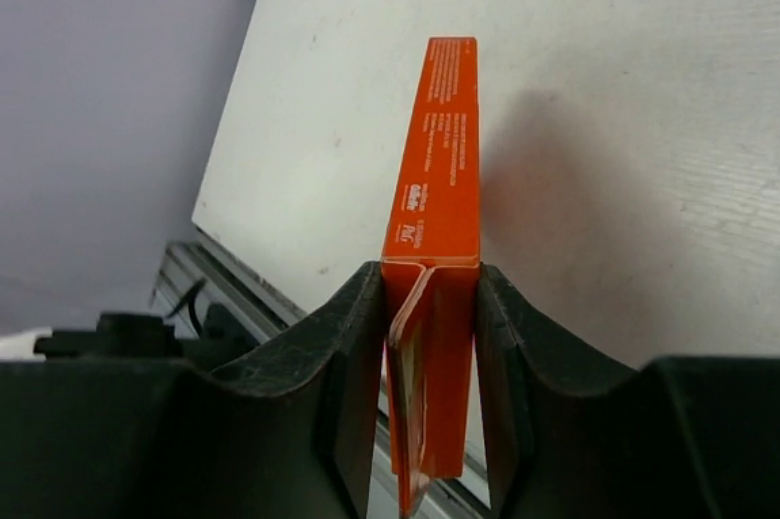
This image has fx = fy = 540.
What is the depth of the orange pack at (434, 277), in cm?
13.2
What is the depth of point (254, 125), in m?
0.578
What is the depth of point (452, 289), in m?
0.130
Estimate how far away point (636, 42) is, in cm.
26.0
